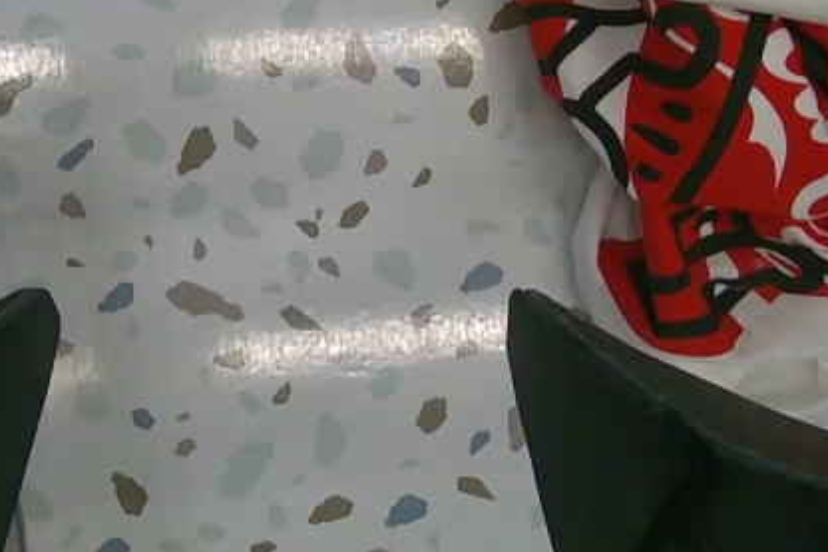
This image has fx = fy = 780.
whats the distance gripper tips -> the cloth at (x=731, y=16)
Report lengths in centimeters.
18.6 cm.
